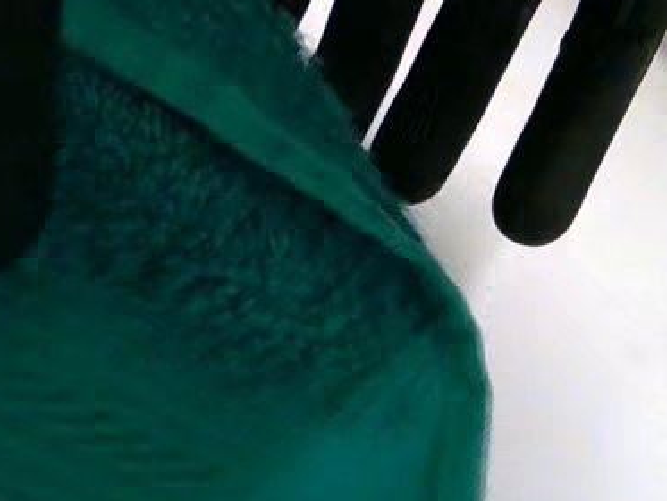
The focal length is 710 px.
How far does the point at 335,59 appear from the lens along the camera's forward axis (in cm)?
13.7

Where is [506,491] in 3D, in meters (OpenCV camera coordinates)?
(0.037, 0.051, 0.152)

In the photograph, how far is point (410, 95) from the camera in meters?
0.14

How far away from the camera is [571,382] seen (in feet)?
0.63

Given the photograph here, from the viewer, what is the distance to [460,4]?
0.13 meters

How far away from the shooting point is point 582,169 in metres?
0.12

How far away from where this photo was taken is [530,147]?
0.13 meters

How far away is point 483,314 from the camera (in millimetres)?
185

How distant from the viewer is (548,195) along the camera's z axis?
126mm

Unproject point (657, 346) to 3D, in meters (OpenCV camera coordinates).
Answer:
(0.106, 0.031, 0.234)

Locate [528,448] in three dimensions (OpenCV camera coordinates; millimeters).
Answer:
(45, 45, 164)

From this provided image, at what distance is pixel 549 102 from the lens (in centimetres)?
12.5
